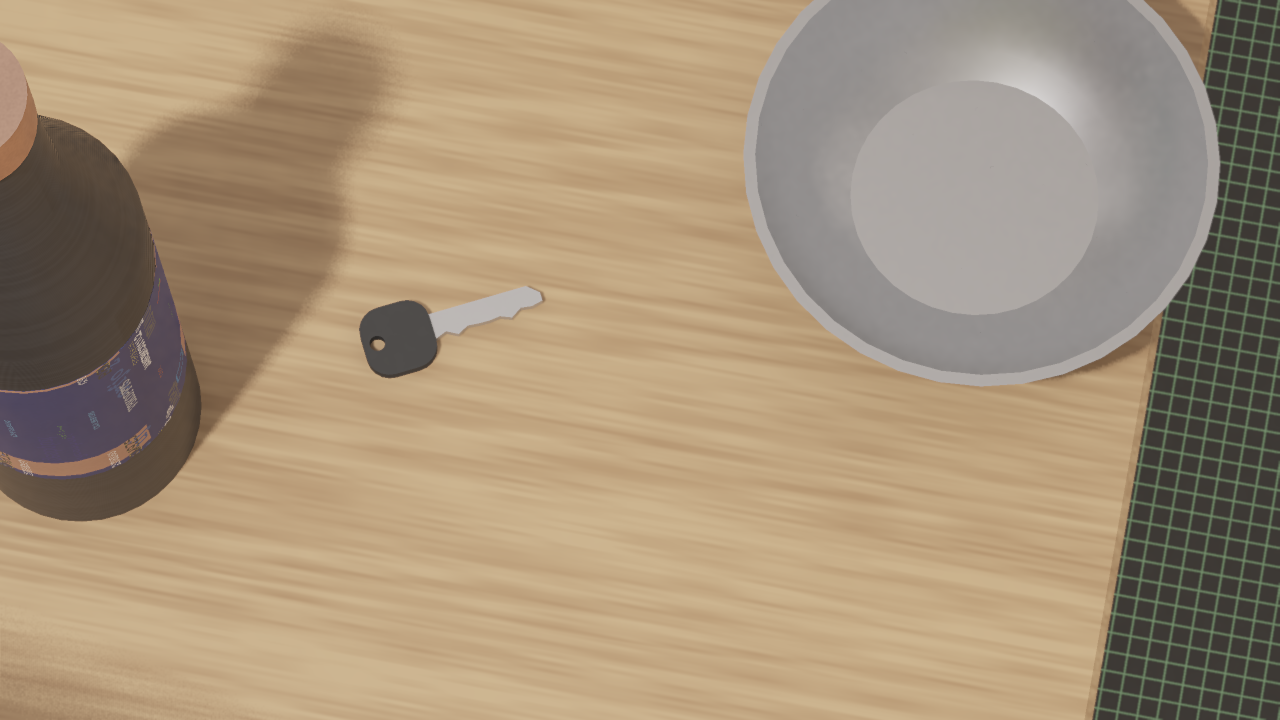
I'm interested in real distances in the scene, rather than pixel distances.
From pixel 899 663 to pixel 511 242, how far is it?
0.489 feet

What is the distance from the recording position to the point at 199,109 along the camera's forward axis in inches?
49.66

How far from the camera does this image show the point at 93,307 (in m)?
1.093

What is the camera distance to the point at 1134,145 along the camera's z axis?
1.244 metres

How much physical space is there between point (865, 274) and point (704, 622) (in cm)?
9.9

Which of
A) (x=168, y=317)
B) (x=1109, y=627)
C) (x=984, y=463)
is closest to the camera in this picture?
(x=168, y=317)

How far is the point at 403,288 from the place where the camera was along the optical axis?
4.090ft

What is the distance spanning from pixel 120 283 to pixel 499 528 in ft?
0.542

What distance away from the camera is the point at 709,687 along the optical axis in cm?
121.5

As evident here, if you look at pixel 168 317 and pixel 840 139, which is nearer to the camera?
pixel 168 317

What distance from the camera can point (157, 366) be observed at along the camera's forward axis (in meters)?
1.159

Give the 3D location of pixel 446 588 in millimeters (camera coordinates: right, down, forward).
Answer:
(-49, 58, 1223)

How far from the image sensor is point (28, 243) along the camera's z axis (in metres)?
1.066

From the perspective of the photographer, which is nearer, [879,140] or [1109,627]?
[879,140]

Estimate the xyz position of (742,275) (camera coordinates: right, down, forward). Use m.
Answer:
(0.026, -0.022, 1.247)

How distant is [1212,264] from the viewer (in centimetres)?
214.0

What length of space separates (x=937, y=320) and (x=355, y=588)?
0.163 meters
